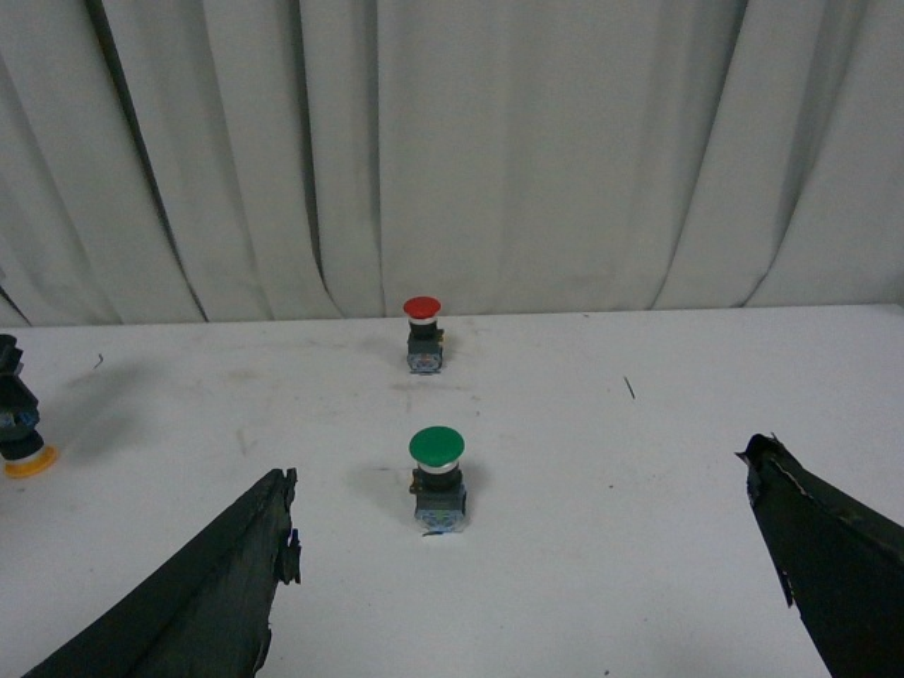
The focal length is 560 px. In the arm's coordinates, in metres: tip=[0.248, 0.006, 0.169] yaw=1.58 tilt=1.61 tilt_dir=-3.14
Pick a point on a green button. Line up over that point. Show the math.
Green button: at (434, 445)
Where the gripper would land: below the image
Gap right in the image ≈ -0.026 m
Gap up in the image ≈ 0.230 m
Image right, in the arm's axes = (cos(yaw), sin(yaw)) = (cos(1.58), sin(1.58)) = (-0.009, 1.000)
Image up, in the arm's axes = (-sin(yaw), cos(yaw)) = (-1.000, -0.009)
Move = gap right * image right + gap up * image up = -0.026 * (-0.009, 1.000) + 0.230 * (-1.000, -0.009) = (-0.230, -0.028) m
New position = tip + move = (0.248, 0.006) + (-0.230, -0.028) = (0.018, -0.022) m
Length of the move = sqrt((-0.230)^2 + (-0.028)^2) = 0.232 m
Lined up before the move (within 0.02 m)? 0.232 >= 0.02, so no
